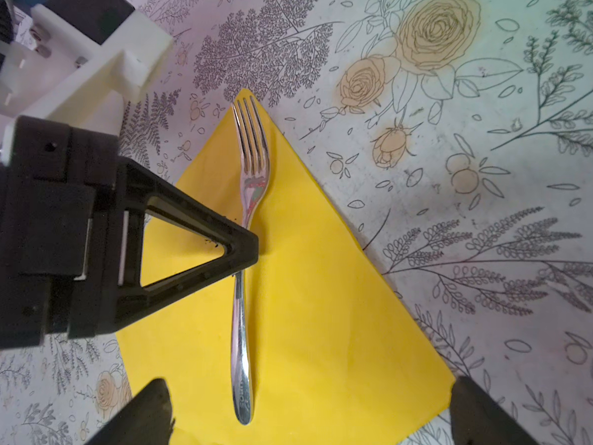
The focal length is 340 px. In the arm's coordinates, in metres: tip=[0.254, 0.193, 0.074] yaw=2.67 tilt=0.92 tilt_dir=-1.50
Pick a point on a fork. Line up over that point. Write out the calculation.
Fork: pixel (254, 151)
Going straight down, the gripper lands at: (388, 368)
Offset right in the picture ≈ -0.075 m
Offset up in the picture ≈ 0.112 m
Picture right, in the arm's axes = (cos(yaw), sin(yaw)) = (cos(2.67), sin(2.67)) = (-0.891, 0.454)
Picture up, in the arm's axes = (-sin(yaw), cos(yaw)) = (-0.454, -0.891)
Move = offset right × picture right + offset up × picture up = -0.075 × (-0.891, 0.454) + 0.112 × (-0.454, -0.891) = (0.016, -0.134) m
New position = tip + move = (0.254, 0.193) + (0.016, -0.134) = (0.270, 0.059) m
Length of the move = √(0.016² + (-0.134)²) = 0.135 m
Lined up before moving (within 0.02 m)? 0.135 ≥ 0.02, so no
